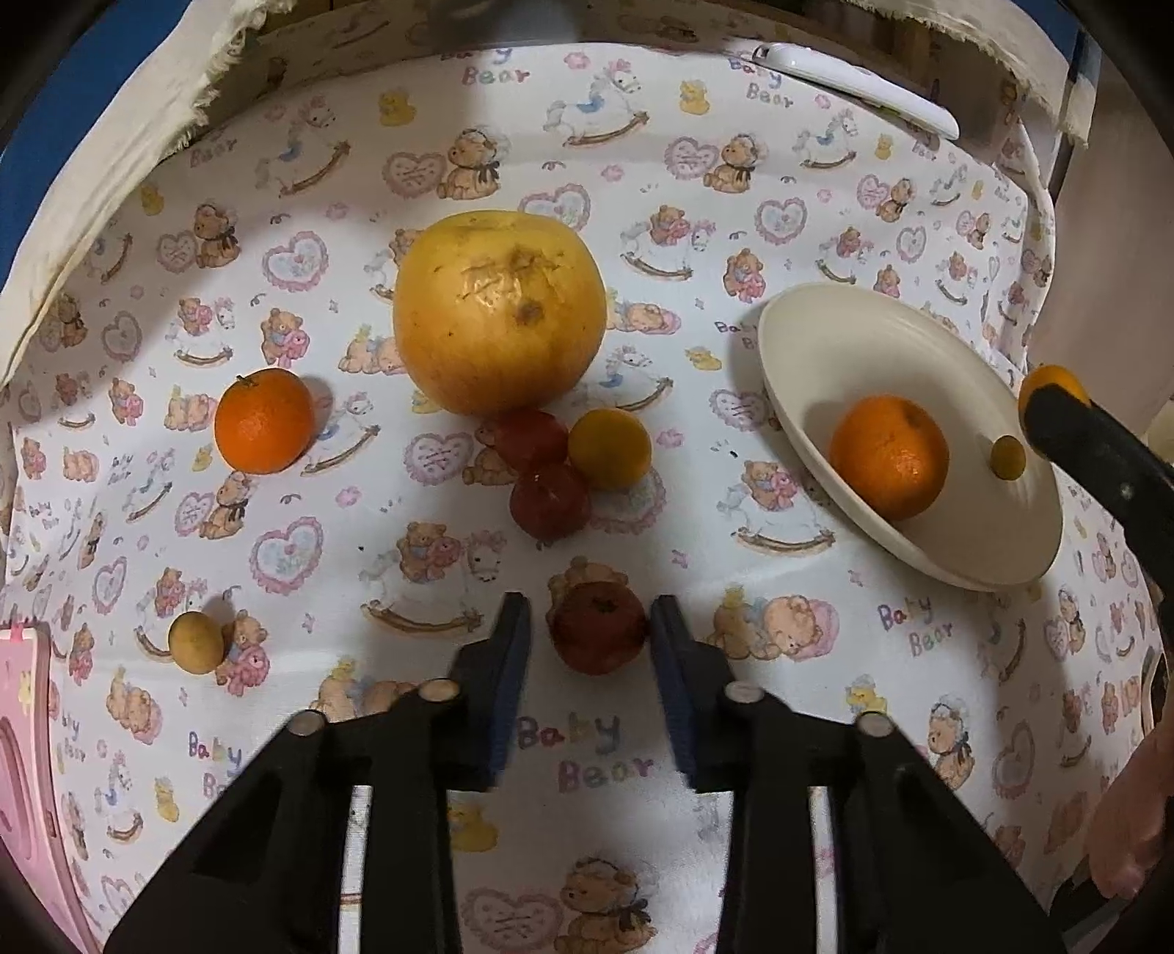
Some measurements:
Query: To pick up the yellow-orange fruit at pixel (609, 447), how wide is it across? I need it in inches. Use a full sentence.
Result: The yellow-orange fruit at pixel (609, 447) has a width of 1.1 inches.
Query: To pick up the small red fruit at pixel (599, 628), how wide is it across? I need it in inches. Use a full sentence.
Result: The small red fruit at pixel (599, 628) has a width of 1.1 inches.
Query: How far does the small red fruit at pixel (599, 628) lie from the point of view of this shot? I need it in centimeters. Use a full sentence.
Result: The small red fruit at pixel (599, 628) has a depth from the camera of 11.6 centimeters.
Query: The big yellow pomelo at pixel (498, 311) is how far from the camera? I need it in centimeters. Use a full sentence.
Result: Relative to the camera, the big yellow pomelo at pixel (498, 311) sits at a depth of 13.6 centimeters.
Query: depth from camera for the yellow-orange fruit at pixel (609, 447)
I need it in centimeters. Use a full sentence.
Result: Measured from the camera, the yellow-orange fruit at pixel (609, 447) is 15.1 centimeters away.
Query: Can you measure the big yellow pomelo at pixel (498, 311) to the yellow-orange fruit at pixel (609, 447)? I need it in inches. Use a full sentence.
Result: The estimated distance from the yellow-orange fruit at pixel (609, 447) to the big yellow pomelo at pixel (498, 311) is 2.3 inches.
